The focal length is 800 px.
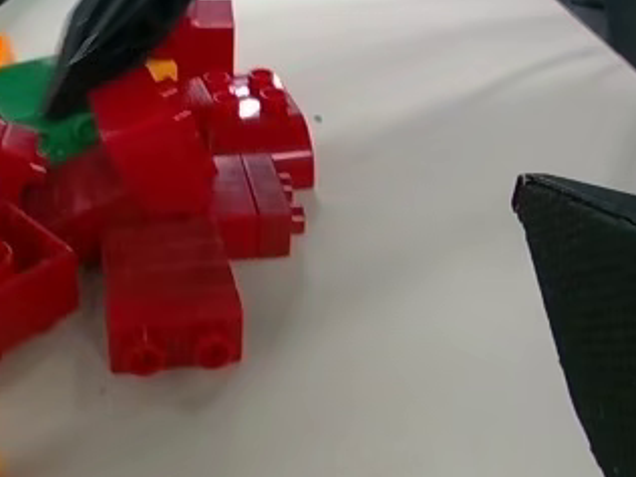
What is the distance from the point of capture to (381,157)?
28.4 cm

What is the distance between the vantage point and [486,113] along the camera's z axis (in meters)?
0.32

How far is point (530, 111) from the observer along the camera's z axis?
32.8 centimetres

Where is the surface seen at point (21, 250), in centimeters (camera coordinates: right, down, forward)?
(-7.4, 0.3, 19.2)

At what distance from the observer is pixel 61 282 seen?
0.614ft

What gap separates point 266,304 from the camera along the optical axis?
21.4 cm

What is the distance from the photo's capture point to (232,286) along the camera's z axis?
195mm

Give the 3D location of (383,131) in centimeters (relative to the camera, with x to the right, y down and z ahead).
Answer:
(2.4, -4.0, 30.2)

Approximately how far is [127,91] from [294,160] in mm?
65

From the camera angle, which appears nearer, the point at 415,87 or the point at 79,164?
the point at 79,164

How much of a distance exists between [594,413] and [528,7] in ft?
1.23

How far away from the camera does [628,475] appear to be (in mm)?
86

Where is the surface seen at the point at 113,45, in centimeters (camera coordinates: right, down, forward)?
(-5.5, -5.3, 20.8)

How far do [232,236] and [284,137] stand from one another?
0.05 metres

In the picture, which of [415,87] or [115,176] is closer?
[115,176]

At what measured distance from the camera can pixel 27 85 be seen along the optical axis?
0.23 m

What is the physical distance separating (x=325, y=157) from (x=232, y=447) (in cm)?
12.7

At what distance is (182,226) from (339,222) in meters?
0.06

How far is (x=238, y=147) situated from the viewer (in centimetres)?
24.9

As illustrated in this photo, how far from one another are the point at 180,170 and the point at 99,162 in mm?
30
